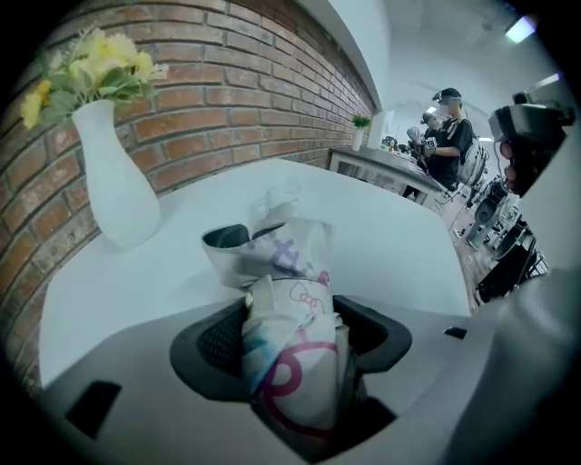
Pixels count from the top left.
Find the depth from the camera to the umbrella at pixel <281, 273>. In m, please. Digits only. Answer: 0.084
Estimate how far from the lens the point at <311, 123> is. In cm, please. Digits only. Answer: 58.7
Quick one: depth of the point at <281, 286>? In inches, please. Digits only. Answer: 3.0
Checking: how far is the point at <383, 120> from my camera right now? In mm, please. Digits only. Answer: 1618
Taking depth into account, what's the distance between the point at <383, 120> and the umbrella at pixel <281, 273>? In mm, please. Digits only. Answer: 2837
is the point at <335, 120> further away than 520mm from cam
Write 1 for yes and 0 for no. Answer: 1
